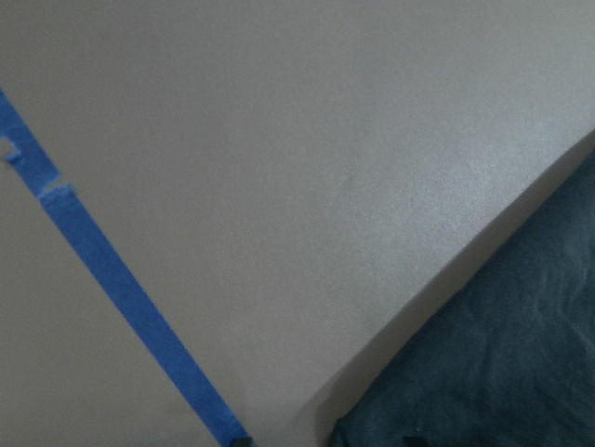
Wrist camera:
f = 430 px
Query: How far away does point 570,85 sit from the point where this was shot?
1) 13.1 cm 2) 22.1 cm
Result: 2
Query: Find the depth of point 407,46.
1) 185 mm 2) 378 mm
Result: 1
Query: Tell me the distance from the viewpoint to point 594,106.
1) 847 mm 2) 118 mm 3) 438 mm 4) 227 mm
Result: 4
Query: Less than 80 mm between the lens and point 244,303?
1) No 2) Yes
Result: 1
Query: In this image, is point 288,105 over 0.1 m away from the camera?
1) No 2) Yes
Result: 2
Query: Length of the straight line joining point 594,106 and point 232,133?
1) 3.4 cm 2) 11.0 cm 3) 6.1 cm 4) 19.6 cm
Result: 4
